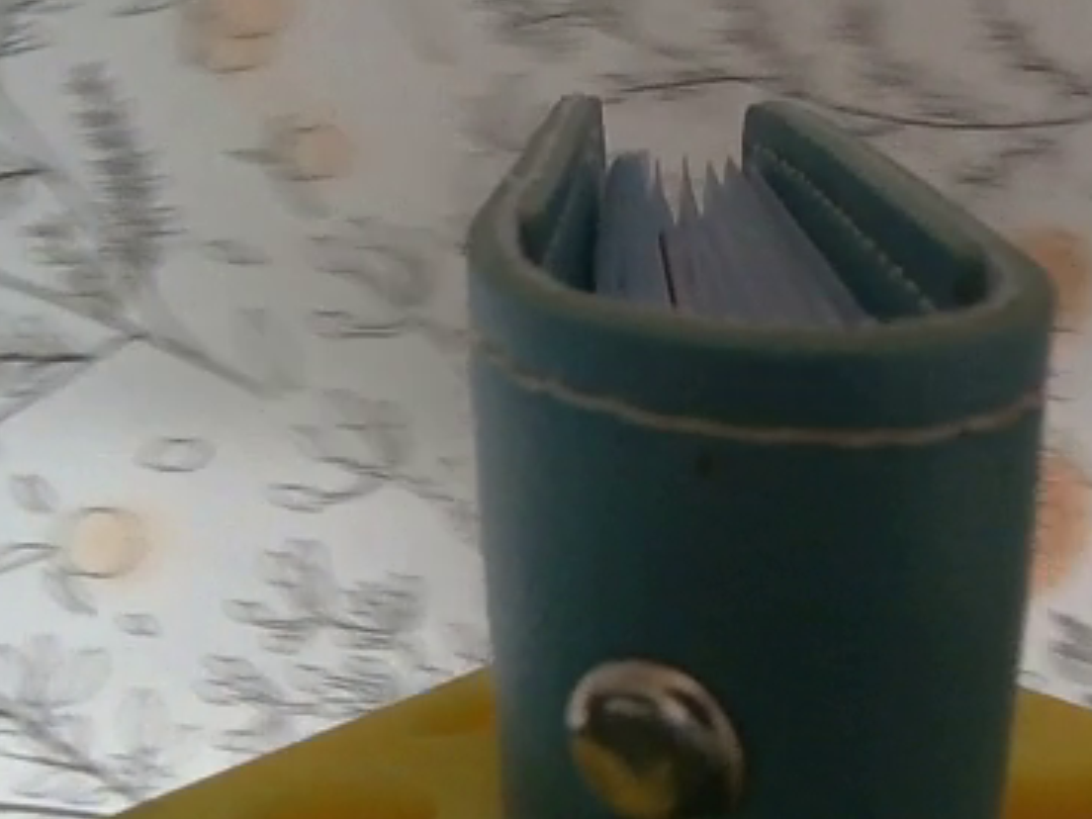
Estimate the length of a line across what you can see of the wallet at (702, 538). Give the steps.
Actual span: about 2.5 cm
Edges: (482, 538), (1031, 538)
Apparent span = 1031 - 482 = 549 px
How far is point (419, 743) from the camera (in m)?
0.074
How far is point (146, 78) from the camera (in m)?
0.142
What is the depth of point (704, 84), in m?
0.169
